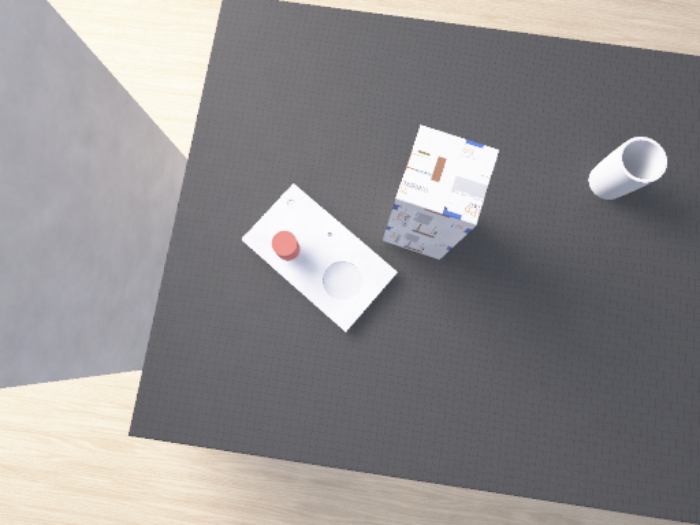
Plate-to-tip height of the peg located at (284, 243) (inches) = 1.4 in
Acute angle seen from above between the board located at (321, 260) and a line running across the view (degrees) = 41 deg
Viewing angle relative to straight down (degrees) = 10 deg
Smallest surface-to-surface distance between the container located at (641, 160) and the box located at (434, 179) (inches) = 6.9 in
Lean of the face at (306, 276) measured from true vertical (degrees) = 90 deg
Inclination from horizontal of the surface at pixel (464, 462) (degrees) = 0 deg
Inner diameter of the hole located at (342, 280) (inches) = 1.9 in
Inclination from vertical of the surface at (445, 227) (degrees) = 0 deg
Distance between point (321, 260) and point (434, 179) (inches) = 8.2 in
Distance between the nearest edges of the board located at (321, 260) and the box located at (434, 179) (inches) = 0.8 in
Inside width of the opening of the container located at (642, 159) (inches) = 1.9 in
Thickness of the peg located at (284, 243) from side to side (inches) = 1.2 in
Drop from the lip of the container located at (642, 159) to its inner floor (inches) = 2.8 in
